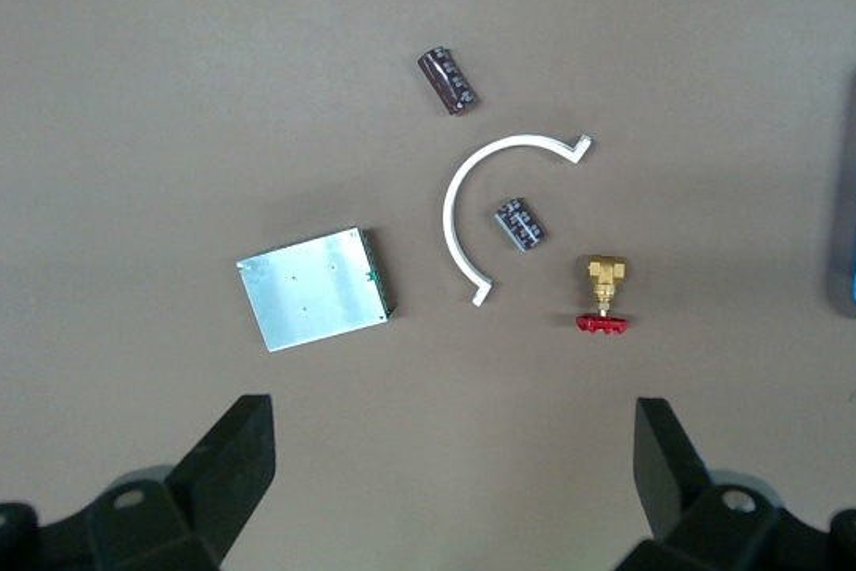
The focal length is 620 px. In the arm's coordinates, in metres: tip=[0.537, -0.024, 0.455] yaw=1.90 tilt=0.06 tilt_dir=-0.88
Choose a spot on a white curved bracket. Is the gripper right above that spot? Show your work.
White curved bracket: pixel (535, 141)
Spot straight below the gripper: (507, 214)
Offset right in the picture: about 0.027 m
Offset up in the picture: about 0.071 m
Picture right, in the arm's axes = (cos(yaw), sin(yaw)) = (cos(1.90), sin(1.90)) = (-0.323, 0.946)
Picture up, in the arm's axes = (-sin(yaw), cos(yaw)) = (-0.946, -0.323)
Move = offset right * picture right + offset up * picture up = 0.027 * (-0.323, 0.946) + 0.071 * (-0.946, -0.323) = (-0.076, 0.003) m
New position = tip + move = (0.537, -0.024) + (-0.076, 0.003) = (0.461, -0.021) m
Distance to move = sqrt((-0.076)^2 + 0.003^2) = 0.076 m
Lined up (within 0.02 m)? 0.076 >= 0.02, so no
